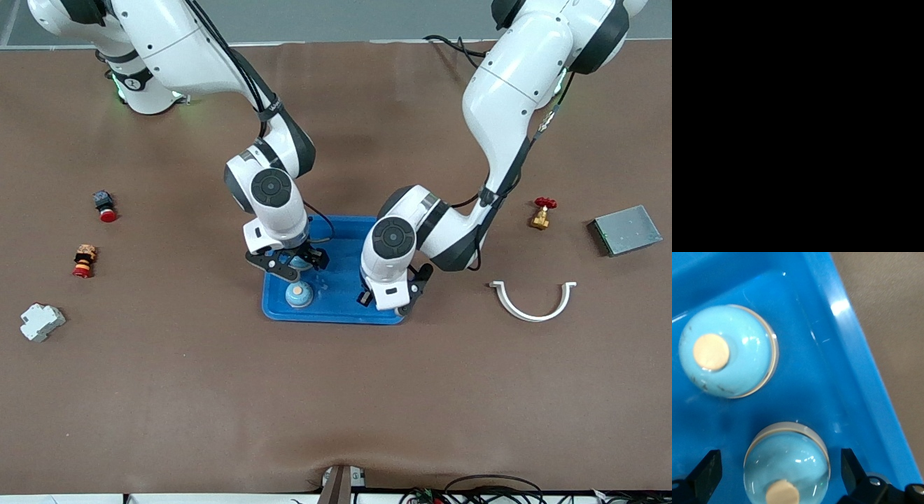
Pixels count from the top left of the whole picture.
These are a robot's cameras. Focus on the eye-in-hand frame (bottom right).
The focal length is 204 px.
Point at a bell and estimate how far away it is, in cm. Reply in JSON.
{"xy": [786, 465], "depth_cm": 12.4}
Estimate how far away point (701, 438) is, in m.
0.162
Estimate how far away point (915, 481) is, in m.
0.124
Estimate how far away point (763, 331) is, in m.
0.125
